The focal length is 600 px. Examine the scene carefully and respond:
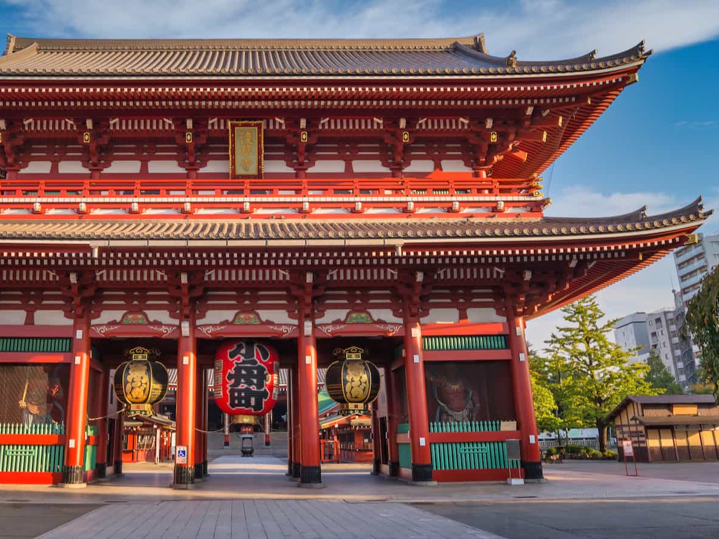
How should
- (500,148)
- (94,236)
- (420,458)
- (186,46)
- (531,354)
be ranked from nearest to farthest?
(94,236) → (420,458) → (500,148) → (186,46) → (531,354)

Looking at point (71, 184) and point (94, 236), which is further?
point (71, 184)

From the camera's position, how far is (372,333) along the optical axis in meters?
16.2

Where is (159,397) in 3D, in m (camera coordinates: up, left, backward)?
(-3.43, 5.33, -15.30)

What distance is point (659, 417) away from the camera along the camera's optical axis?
31055mm

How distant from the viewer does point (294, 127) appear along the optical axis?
55.5 ft

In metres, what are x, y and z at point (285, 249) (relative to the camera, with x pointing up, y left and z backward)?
(0.46, 1.71, -13.58)

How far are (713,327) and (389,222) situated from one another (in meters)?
8.42

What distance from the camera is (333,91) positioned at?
1587 centimetres

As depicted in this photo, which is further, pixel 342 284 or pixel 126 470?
pixel 126 470

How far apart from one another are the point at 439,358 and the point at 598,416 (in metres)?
24.5

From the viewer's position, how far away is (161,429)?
3910 cm

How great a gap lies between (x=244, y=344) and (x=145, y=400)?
116 inches

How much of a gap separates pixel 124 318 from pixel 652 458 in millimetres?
26407

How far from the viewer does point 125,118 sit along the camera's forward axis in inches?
622

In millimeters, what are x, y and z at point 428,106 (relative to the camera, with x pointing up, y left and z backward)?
(4451, -1780, -16909)

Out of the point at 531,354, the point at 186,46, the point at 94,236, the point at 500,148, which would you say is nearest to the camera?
the point at 94,236

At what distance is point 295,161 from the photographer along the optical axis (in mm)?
17394

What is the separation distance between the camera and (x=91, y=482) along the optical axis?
1543 cm

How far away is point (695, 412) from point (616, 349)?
278 inches

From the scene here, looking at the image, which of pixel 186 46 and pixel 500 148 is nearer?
pixel 500 148

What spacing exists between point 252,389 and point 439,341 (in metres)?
5.09

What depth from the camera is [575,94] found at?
56.5 feet
